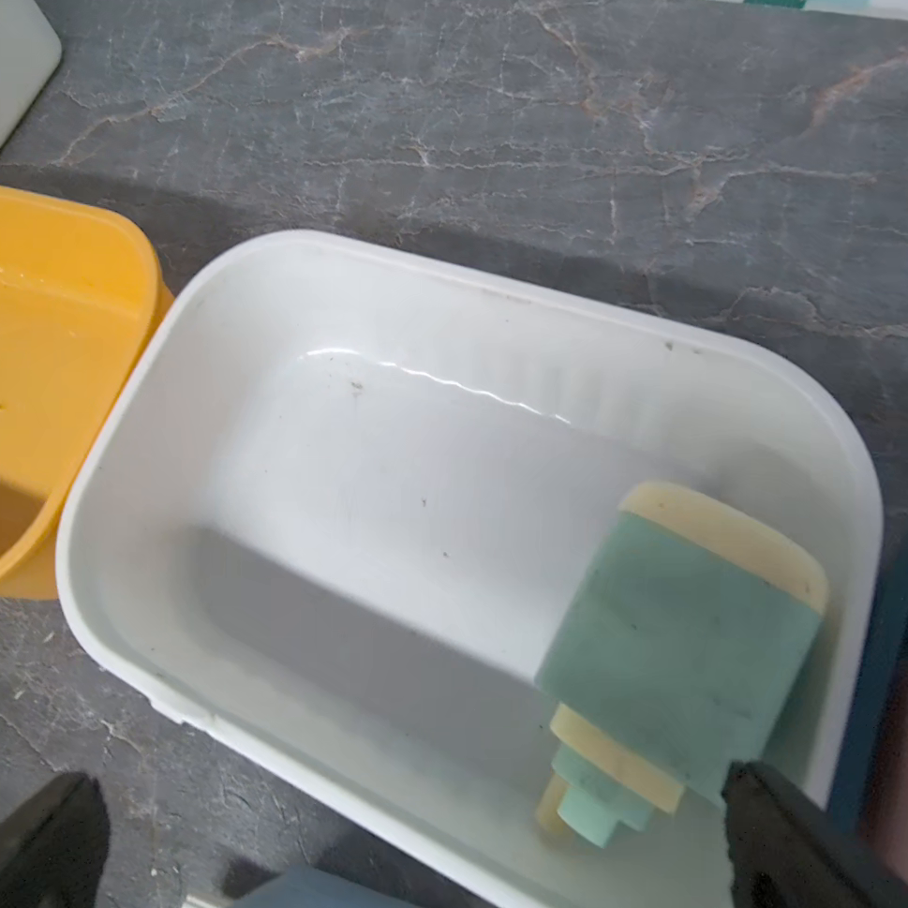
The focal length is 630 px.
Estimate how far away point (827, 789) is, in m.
0.15
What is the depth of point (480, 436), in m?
0.27
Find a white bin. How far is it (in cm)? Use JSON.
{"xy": [386, 427], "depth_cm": 28.2}
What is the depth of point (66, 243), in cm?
30.5
